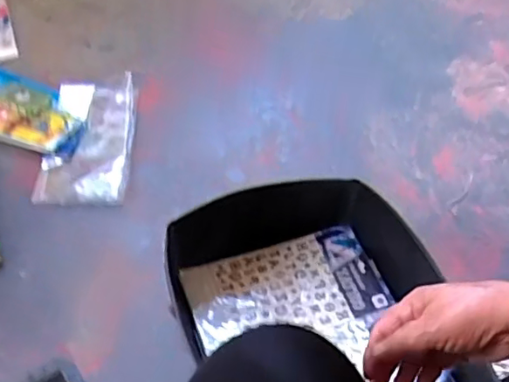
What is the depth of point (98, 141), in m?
1.081
